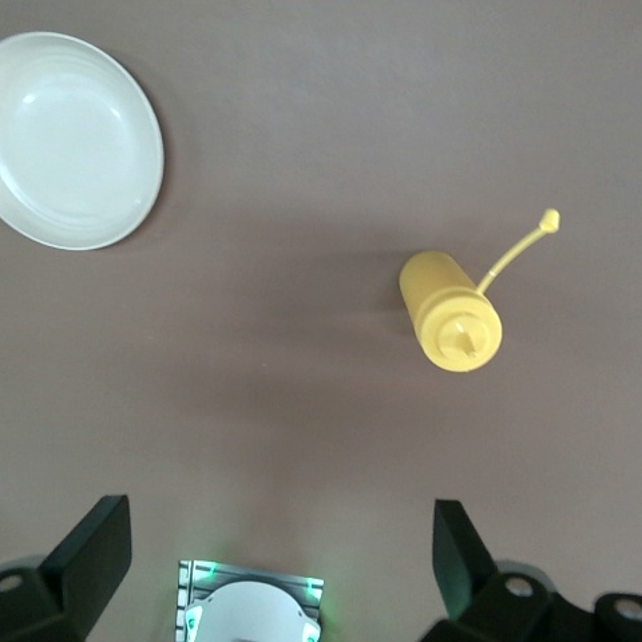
- fingertips to the yellow bottle, forward component along the approach axis only?
- 0.226 m.
- Need the left-right offset of the yellow bottle wrt the fingertips.
- 0.113 m to the right.
